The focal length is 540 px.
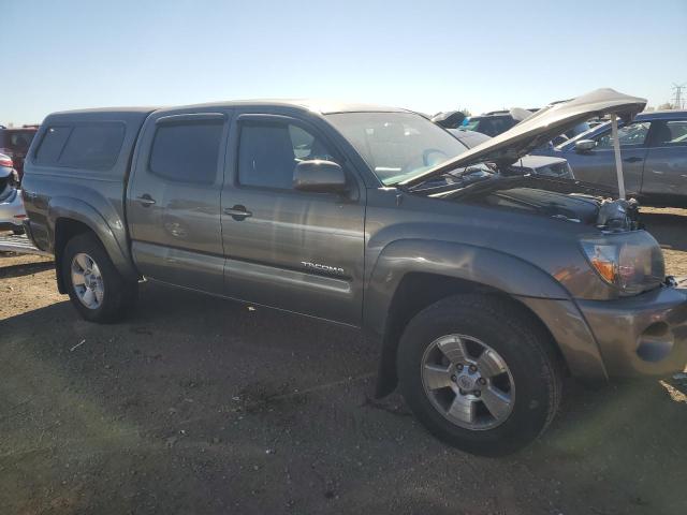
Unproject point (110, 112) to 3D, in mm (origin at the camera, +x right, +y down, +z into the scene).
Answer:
(-2007, -1250, 4660)

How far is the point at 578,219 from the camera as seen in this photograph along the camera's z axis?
2.79 m

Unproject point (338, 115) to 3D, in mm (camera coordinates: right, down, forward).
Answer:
(-32, -930, 3543)

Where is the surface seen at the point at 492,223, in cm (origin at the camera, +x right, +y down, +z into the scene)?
(75, -17, 272)

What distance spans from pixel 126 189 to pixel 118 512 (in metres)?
2.60

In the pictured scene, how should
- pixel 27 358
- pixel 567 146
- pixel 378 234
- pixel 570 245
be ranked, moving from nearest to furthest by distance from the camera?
1. pixel 570 245
2. pixel 378 234
3. pixel 27 358
4. pixel 567 146

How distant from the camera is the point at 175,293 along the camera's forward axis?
584cm

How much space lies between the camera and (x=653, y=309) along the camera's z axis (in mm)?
2506

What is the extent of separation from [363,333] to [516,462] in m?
1.12

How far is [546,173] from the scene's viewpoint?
6.43m

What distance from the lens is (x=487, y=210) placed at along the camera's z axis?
276 cm

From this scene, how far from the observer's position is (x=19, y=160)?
11.2m

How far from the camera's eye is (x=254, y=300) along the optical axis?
377cm

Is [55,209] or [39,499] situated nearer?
[39,499]

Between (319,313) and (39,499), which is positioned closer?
(39,499)

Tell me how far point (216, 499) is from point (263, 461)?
0.34 metres

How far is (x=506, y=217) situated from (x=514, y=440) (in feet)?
3.65

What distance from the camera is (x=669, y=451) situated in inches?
111

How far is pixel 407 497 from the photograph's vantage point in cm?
255

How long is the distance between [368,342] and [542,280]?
2005mm

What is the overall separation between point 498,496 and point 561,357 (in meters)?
0.74

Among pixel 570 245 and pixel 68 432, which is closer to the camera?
pixel 570 245

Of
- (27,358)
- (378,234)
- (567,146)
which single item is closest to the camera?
(378,234)
